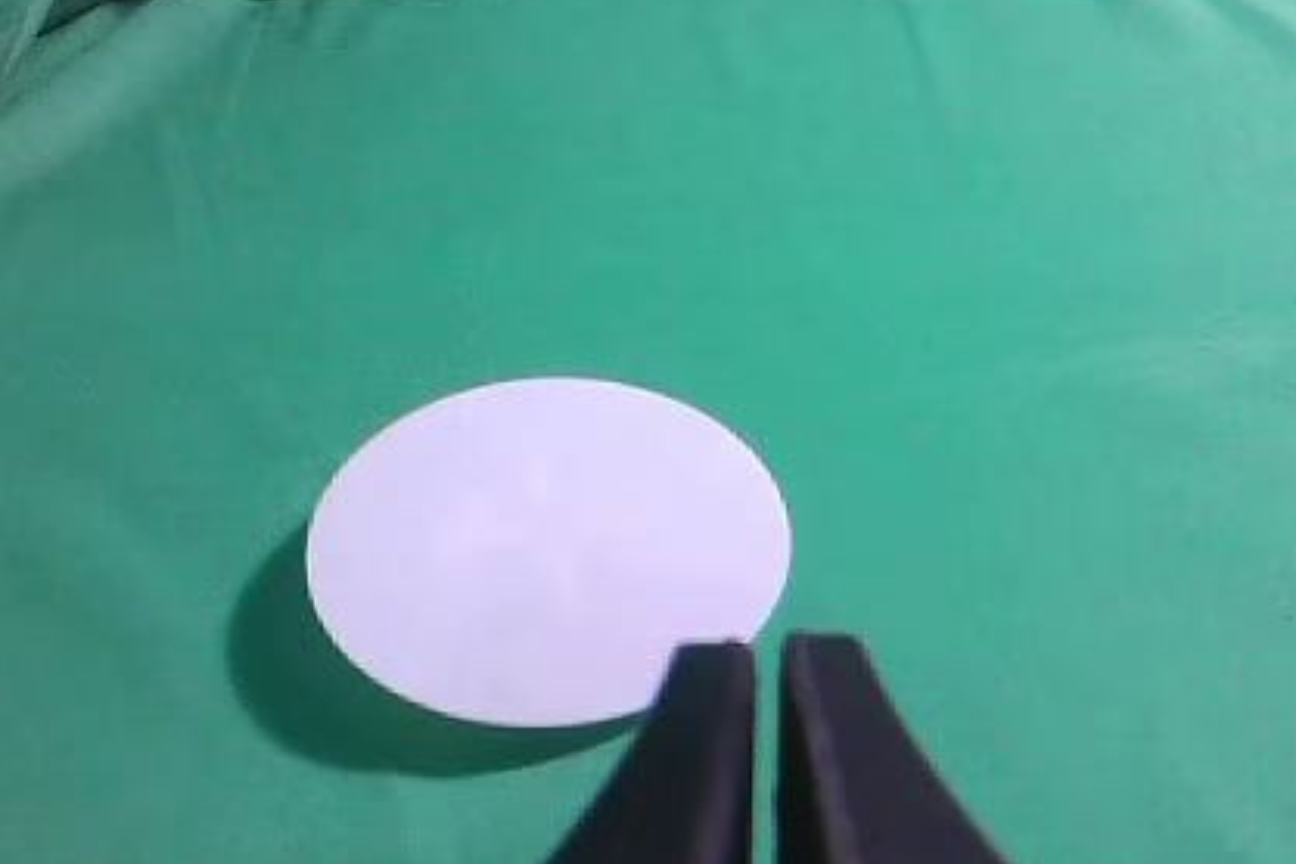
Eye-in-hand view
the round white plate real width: 11.7 cm
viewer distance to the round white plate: 38.0 cm
